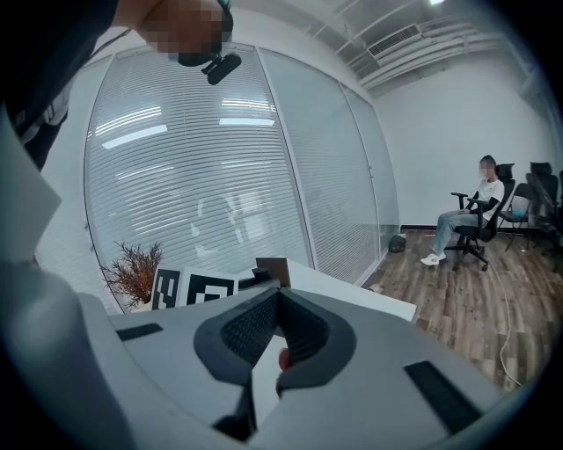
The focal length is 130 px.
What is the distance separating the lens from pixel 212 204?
55.0 centimetres

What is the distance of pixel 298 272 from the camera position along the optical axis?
0.47 meters

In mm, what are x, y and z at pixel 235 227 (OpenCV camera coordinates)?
(-218, 20, 604)

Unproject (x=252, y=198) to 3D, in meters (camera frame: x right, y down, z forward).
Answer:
(-0.147, -0.123, 0.642)

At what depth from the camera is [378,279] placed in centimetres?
118.7

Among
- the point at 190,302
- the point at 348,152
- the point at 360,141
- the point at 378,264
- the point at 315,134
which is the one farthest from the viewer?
the point at 378,264

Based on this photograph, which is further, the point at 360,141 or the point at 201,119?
the point at 360,141

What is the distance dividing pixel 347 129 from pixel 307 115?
54.8 cm

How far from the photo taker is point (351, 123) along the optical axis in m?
1.12

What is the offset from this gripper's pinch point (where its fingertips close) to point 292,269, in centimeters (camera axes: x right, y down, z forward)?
(4.9, 13.0, 40.1)

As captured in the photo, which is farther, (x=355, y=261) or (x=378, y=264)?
(x=378, y=264)

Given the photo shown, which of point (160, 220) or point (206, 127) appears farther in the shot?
point (206, 127)

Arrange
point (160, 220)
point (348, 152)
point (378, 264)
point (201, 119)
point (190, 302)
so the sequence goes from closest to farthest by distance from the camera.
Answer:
point (190, 302)
point (160, 220)
point (201, 119)
point (348, 152)
point (378, 264)

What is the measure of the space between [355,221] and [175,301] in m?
1.25

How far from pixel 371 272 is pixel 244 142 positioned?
1671mm

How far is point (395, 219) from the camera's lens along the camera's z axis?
174.7 cm

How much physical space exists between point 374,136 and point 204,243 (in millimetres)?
2248

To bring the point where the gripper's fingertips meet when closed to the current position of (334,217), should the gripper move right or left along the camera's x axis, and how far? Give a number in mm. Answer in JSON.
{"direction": "right", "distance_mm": 394}

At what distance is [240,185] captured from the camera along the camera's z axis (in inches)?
24.06

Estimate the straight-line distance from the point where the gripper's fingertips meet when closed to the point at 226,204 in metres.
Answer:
0.55

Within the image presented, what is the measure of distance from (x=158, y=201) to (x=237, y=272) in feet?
1.57

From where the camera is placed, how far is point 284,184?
2.395 feet

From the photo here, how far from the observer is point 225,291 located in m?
0.13

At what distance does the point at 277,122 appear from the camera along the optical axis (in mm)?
691

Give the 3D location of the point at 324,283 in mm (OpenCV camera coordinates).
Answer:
(129, 185, 376)

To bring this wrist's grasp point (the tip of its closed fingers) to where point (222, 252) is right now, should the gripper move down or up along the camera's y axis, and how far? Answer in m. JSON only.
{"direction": "down", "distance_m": 0.083}

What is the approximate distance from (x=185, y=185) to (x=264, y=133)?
1.633 ft
